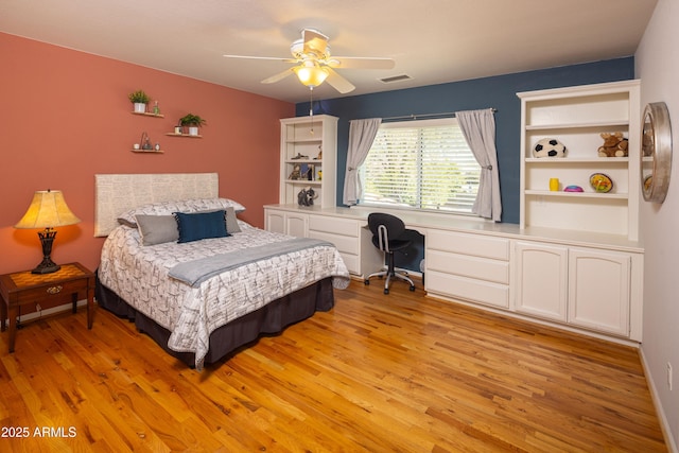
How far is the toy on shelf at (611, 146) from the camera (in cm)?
340.0
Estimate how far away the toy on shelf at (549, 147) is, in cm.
375.0
